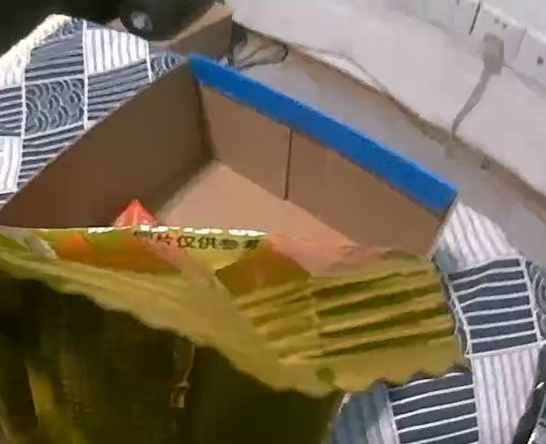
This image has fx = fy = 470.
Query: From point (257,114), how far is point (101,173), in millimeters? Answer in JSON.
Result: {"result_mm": 125}
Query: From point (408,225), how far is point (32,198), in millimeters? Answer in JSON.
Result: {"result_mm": 257}
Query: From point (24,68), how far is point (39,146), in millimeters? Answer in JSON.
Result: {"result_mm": 117}
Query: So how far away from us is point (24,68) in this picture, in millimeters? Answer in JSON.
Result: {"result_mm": 477}
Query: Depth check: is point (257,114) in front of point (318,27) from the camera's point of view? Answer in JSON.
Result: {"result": true}
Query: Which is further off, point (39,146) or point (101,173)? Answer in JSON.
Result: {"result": "point (39,146)"}
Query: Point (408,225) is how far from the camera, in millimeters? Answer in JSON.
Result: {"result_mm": 325}
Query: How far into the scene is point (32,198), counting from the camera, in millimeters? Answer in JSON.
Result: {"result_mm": 280}
